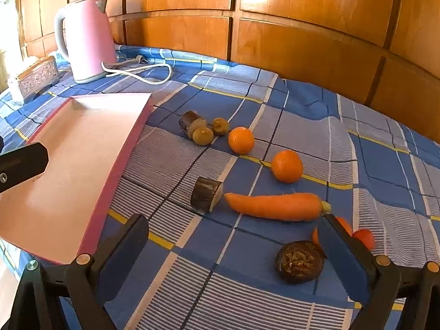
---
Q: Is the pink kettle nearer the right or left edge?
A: left
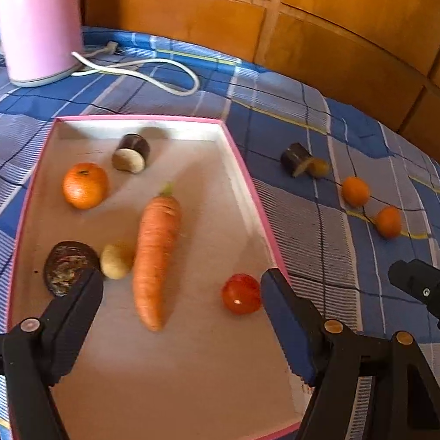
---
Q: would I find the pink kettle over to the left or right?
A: left
